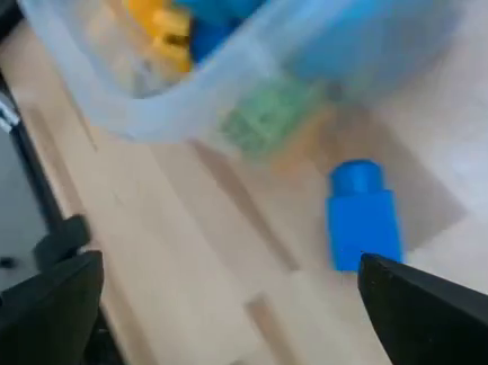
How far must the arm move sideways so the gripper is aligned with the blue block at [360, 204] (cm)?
Just about 7 centimeters right.
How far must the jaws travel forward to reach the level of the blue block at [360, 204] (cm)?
Roughly 8 centimeters ahead of the tips.
